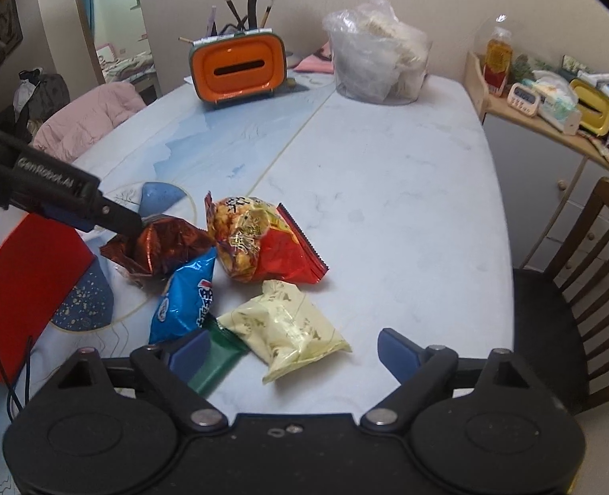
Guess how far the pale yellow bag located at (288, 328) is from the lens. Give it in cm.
19.1
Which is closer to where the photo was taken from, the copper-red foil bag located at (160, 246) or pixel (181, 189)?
copper-red foil bag located at (160, 246)
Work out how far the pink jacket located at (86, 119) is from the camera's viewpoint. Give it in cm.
81.4
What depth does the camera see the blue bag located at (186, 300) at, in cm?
20.8
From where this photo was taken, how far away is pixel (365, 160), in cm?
38.6
